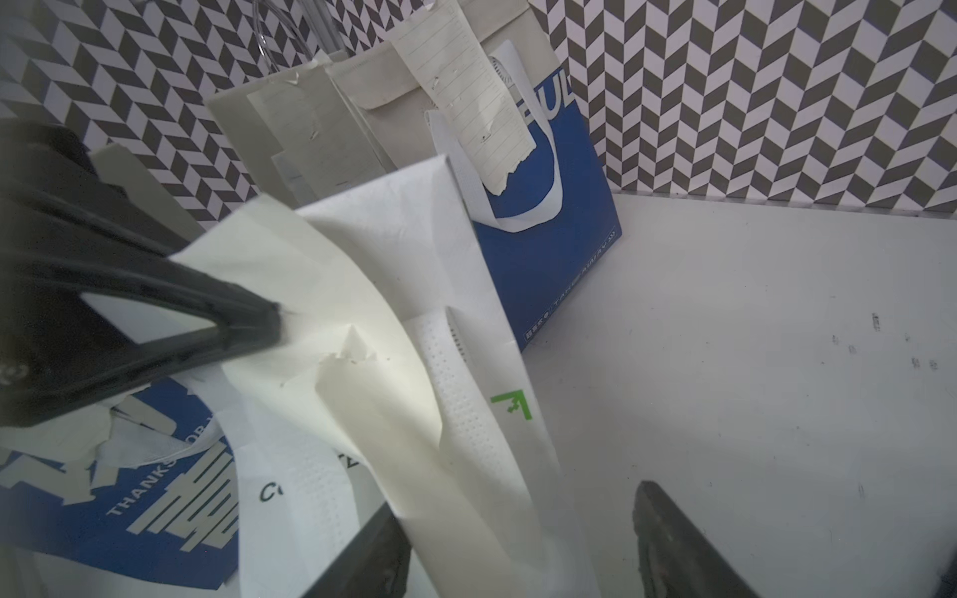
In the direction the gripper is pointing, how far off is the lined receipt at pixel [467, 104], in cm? 26.8
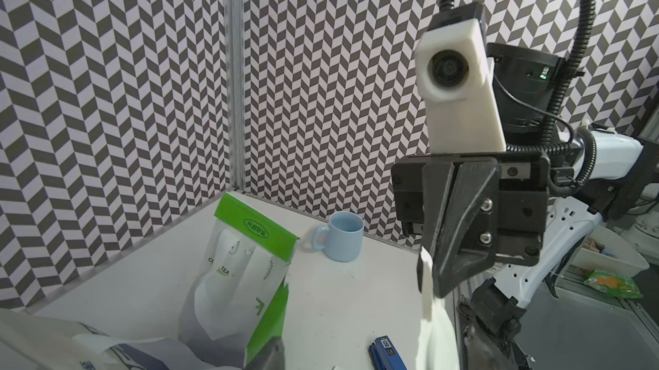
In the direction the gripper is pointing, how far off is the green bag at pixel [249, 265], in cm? 19.0
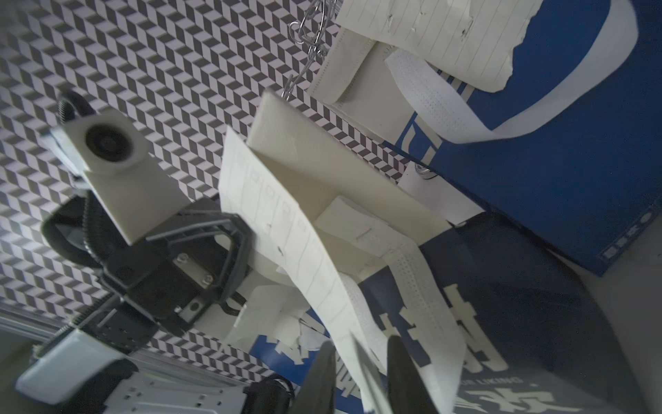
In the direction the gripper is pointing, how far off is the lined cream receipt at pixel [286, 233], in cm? 3.5
